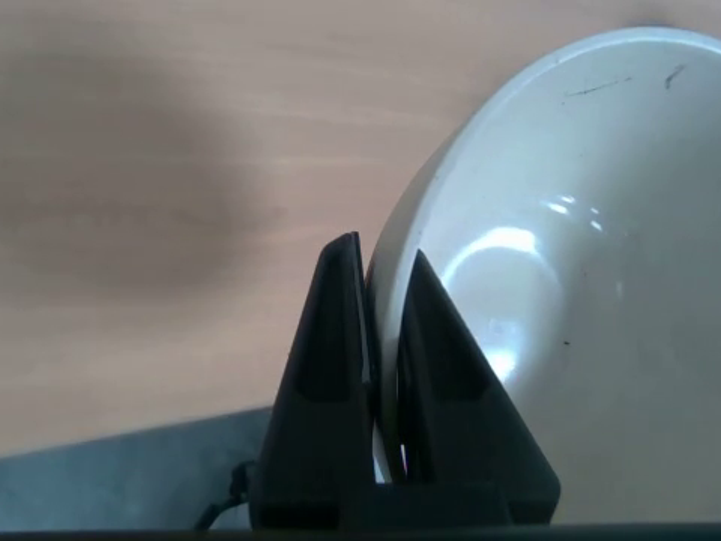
farther from camera: point (89, 400) or point (257, 148)? In terms of distance to the camera, between point (89, 400) and point (257, 148) the larger belongs to point (257, 148).
Need depth of point (289, 208) from the camera. Use cm. The camera's distance to point (289, 208) comes out to 32.7 cm.
How far apart are point (257, 148) and point (21, 113) in real space, point to point in cm? The direct distance between point (257, 148) and point (21, 113) works out to 13.5 cm.
depth from camera for point (116, 220)
Use cm. Point (116, 220) has a depth from the camera of 27.6 cm.
does point (111, 226) exceed 14 cm in distance from the camera Yep.
what is distance of point (334, 92) to the camera
Use cm. The picture puts point (334, 92) at a depth of 35.7 cm.
What's the depth of point (21, 113) in this frame in cm? In this image, the depth of point (21, 113) is roughly 26.3 cm.
